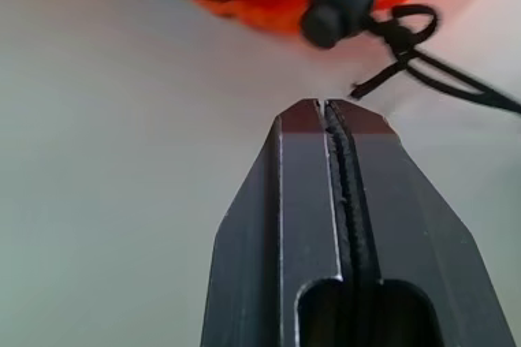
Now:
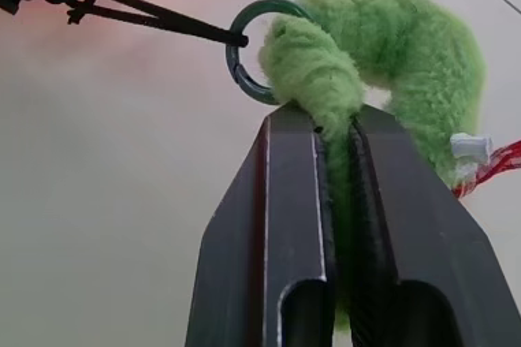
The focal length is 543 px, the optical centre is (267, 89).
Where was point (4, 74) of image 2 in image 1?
hidden
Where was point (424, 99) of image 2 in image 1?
out of view
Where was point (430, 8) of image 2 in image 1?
out of view
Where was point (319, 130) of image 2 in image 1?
on the gripper
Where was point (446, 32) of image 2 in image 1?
out of view
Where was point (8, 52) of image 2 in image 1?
hidden
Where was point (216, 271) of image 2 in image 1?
on the gripper
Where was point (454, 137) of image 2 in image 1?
out of view
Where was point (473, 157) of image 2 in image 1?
out of view
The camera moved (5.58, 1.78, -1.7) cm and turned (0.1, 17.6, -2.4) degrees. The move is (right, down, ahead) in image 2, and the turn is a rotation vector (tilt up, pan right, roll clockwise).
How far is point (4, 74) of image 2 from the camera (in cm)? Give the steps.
In image 1: hidden, so can't triangulate
Estimated depth ≈ 15.0 cm
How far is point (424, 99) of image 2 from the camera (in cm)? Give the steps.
In image 1: out of view, so can't triangulate
Estimated depth ≈ 10.5 cm
